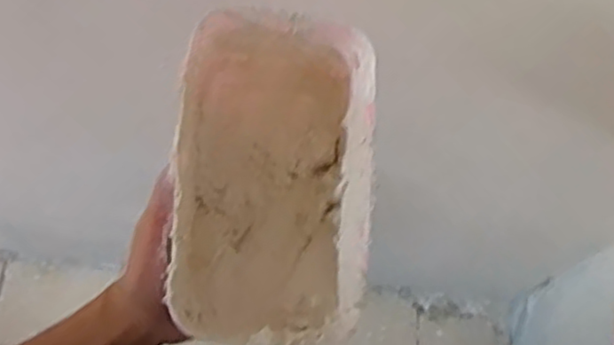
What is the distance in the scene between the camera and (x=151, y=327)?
17.42 inches

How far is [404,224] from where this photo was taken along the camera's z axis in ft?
4.642

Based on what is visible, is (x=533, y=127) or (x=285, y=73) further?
(x=533, y=127)

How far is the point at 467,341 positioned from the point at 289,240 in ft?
3.609

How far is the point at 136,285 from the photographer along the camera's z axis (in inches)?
16.95

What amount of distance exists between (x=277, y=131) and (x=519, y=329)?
1118mm

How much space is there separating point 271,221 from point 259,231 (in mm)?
10

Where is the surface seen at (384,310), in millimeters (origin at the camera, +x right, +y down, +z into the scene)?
(162, 289, 1454)

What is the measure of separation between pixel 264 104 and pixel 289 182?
0.178ft

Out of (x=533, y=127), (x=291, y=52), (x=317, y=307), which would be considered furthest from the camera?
(x=533, y=127)

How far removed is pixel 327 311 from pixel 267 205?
0.080 m

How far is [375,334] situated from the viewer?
1.451 m

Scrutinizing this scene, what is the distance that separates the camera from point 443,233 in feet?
4.710

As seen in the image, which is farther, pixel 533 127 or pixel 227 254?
pixel 533 127

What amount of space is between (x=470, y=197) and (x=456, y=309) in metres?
0.241

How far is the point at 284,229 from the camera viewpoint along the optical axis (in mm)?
442

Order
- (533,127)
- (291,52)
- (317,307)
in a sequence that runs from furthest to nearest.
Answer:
1. (533,127)
2. (291,52)
3. (317,307)

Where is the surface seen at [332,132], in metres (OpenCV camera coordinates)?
(0.016, -0.026, 0.446)

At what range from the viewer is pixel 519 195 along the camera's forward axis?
1.396 m

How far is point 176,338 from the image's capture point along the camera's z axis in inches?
18.01

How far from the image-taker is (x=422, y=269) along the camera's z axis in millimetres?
1451

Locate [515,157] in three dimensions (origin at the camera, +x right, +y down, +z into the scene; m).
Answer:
(0.410, -0.030, 1.375)

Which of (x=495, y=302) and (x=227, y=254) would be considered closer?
(x=227, y=254)
